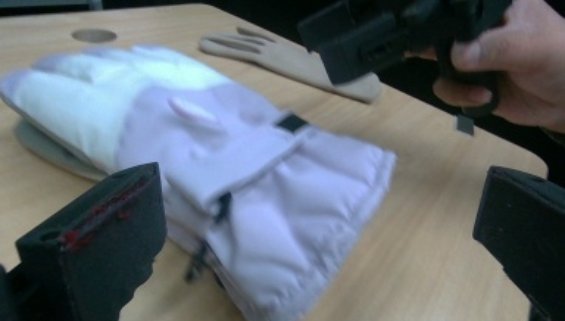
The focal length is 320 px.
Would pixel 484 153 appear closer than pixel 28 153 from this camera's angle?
No

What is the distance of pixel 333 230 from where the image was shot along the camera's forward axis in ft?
0.450

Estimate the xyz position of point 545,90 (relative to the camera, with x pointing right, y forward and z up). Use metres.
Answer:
(0.168, 0.199, 0.045)

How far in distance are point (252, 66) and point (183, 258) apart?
29.0 centimetres

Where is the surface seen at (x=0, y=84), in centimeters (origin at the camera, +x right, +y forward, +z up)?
(-17.8, 20.5, 4.8)

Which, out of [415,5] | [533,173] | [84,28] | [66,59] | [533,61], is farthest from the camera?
[84,28]

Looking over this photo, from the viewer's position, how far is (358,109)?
1.227ft

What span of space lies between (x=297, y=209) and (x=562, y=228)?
97 millimetres

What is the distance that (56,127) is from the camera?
0.606 ft

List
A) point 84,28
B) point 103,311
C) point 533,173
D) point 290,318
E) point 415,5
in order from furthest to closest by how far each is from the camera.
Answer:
1. point 84,28
2. point 533,173
3. point 415,5
4. point 290,318
5. point 103,311

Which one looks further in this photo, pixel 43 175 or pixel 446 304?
pixel 43 175

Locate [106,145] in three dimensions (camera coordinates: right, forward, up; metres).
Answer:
(-0.093, 0.171, 0.008)

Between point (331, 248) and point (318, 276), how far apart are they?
0.013m

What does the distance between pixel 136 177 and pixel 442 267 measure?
0.211m

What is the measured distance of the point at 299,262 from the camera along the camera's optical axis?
0.435 ft

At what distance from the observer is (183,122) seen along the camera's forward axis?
0.172 metres

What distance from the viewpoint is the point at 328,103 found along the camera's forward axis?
0.372 m

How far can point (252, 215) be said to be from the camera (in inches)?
5.63

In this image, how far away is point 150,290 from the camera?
169 mm

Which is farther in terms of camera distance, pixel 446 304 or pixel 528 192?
pixel 446 304

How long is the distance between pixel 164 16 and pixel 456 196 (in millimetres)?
486

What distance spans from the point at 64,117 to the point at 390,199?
0.764 feet

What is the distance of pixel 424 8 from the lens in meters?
0.154
